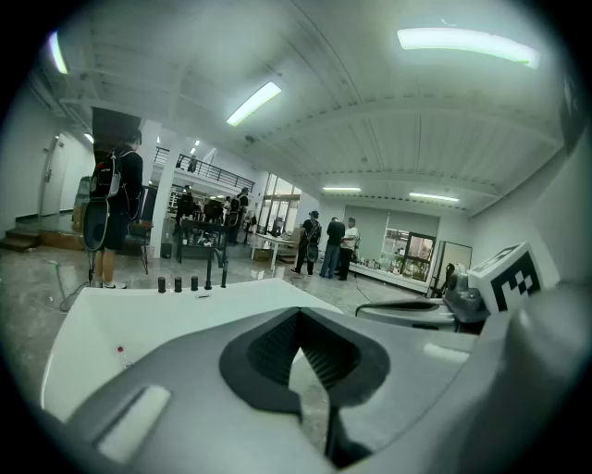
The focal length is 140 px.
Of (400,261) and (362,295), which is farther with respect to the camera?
(400,261)

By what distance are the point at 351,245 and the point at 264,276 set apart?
8.232ft

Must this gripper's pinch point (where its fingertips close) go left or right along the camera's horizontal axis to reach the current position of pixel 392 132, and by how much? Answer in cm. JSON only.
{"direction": "right", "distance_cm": 149.5}

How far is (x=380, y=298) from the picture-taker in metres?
2.94

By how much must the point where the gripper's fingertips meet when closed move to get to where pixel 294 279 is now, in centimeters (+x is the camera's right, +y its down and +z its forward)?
(-6.3, 93.1, 311.7)

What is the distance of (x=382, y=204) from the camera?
4659 millimetres

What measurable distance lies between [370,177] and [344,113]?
207.6 cm

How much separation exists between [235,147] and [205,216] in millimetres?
1882

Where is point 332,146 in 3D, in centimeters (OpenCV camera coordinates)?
(72.8, -186.3, 252.8)

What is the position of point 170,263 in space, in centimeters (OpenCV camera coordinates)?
(-240.4, 49.2, 211.2)

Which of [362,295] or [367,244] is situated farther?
[367,244]

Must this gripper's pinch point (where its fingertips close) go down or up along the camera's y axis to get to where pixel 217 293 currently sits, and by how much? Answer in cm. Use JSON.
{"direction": "down", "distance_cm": 33.3}

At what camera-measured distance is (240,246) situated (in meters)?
3.84

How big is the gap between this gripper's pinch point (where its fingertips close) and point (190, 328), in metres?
0.98

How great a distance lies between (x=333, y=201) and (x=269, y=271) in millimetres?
4015

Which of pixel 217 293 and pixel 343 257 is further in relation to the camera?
pixel 343 257

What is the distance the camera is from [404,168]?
241.8 centimetres

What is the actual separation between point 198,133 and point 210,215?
77.72 inches

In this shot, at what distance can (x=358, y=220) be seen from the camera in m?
5.28

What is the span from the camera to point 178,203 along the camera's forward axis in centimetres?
297.9

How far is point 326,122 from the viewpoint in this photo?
171.6 cm

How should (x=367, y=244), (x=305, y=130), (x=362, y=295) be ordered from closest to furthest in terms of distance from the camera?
(x=305, y=130) < (x=362, y=295) < (x=367, y=244)

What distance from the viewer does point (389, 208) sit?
4527 millimetres

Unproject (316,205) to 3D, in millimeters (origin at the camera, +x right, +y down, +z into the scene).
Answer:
(876, -1397, 6048)

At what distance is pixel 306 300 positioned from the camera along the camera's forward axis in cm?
110.2

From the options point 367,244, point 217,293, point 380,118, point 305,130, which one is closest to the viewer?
point 217,293

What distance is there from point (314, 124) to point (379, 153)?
4.678 feet
